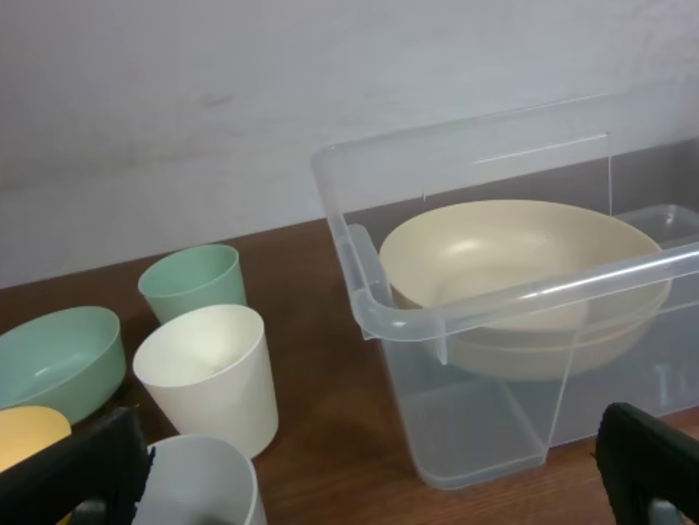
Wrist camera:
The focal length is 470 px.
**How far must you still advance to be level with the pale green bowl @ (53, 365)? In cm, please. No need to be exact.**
about 26 cm

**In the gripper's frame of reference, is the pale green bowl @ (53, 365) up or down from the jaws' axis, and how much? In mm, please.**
down by 192 mm

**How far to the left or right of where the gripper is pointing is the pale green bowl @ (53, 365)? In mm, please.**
left by 287 mm

